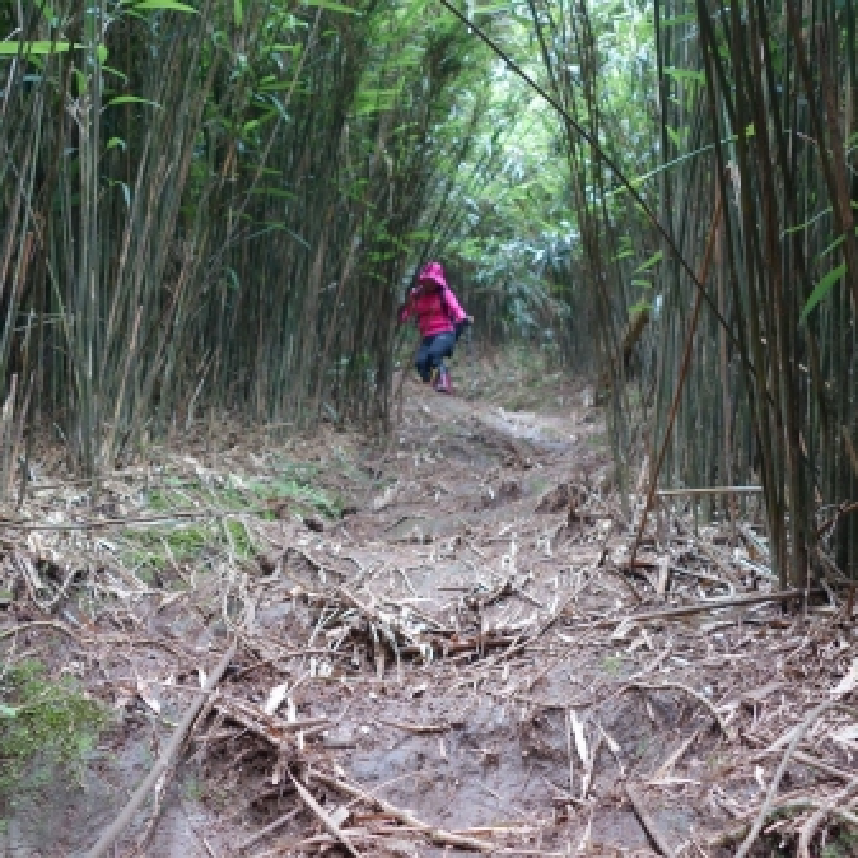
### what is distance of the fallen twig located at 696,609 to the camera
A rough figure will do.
11 ft

